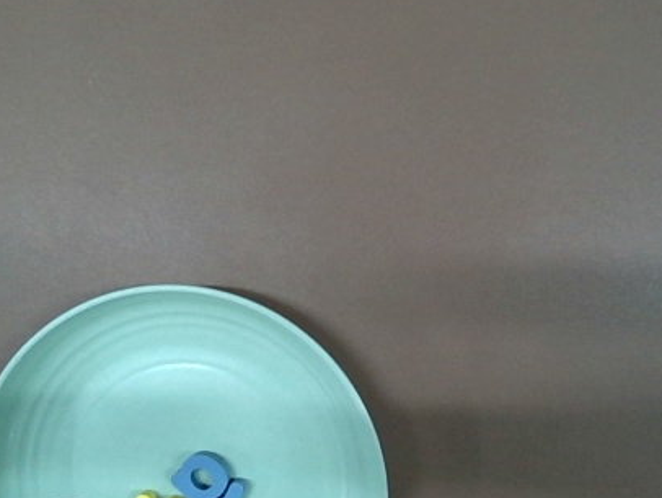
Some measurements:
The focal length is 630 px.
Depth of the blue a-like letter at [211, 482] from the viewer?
30.5 cm.

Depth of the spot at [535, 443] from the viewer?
30.5 cm.

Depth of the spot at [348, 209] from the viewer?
31.1 cm.

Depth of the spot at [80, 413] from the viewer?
30.7 cm.

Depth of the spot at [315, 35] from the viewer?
31.4 cm.

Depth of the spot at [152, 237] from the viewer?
31.4 cm.

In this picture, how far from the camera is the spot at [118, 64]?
31.7 cm.

